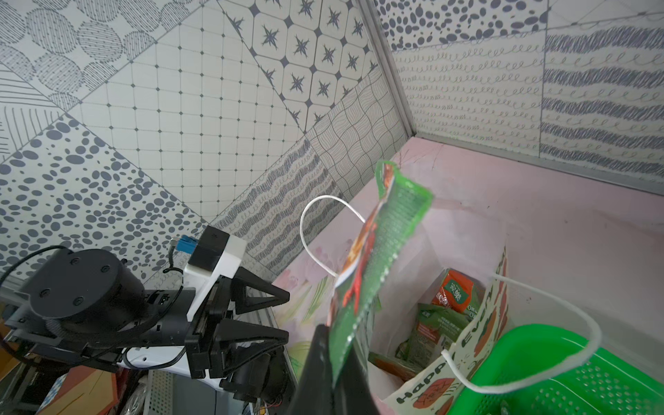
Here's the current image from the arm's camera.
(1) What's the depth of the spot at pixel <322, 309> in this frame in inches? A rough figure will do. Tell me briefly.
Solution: Estimated at 24 inches.
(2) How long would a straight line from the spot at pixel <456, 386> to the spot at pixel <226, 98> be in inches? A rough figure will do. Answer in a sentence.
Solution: I'd say 26 inches.
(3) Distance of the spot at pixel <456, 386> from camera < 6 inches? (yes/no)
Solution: No.
